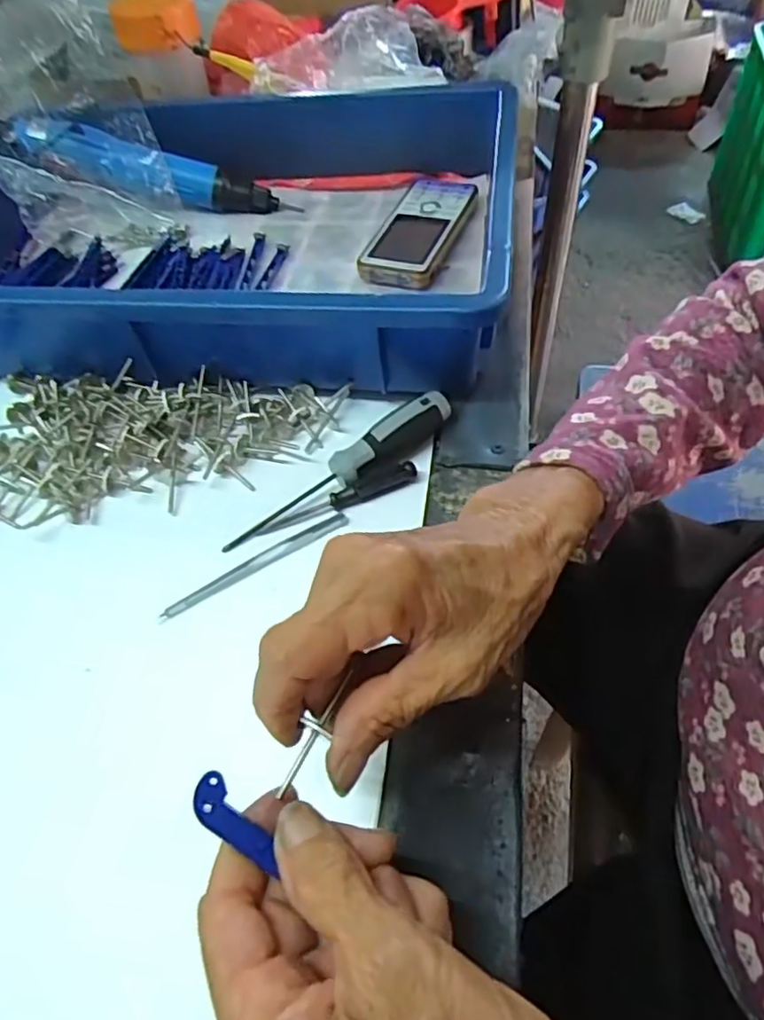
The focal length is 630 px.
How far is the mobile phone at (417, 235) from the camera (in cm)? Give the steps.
Edges: (454, 181), (384, 285)
Physical span parallel to the image plane ≈ 9.6 cm
Span in the image = sqrt((454 - 384)^2 + (285 - 181)^2) = 125 px
Depth = focal length * physical span / span in the image = 630 * 9.6 / 125 = 48.4 cm
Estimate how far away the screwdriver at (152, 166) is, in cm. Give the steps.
Edges: (18, 120), (298, 210)
Physical span parallel to the image plane ≈ 24.4 cm
Span in the image = sqrt((298 - 18)^2 + (210 - 120)^2) = 294 px
Depth = focal length * physical span / span in the image = 630 * 24.4 / 294 = 52.3 cm
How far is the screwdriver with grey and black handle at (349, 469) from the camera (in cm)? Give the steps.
Edges: (228, 552), (441, 393)
Physical span parallel to the image plane ≈ 14.7 cm
Span in the image = sqrt((441 - 228)^2 + (552 - 393)^2) = 266 px
Depth = focal length * physical span / span in the image = 630 * 14.7 / 266 = 34.8 cm
